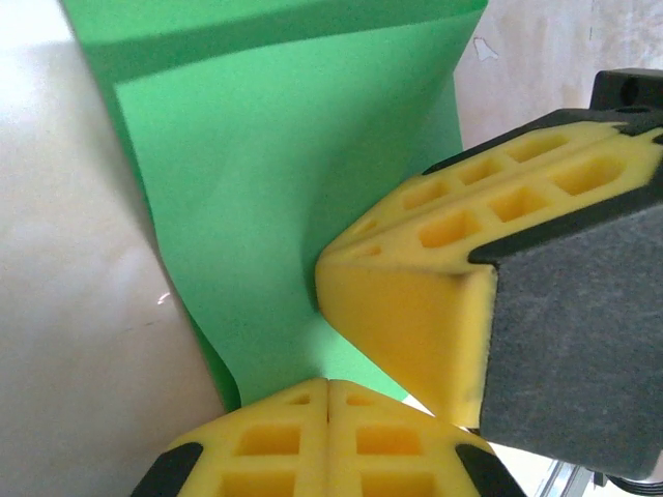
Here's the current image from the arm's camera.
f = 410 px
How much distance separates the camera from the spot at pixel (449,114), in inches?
5 inches

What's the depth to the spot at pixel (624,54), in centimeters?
25 centimeters

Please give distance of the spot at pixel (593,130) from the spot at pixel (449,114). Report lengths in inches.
2 inches

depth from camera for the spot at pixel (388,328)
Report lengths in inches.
3 inches

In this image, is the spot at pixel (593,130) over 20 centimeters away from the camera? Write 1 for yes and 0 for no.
0

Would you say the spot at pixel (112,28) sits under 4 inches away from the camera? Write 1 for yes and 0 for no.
1

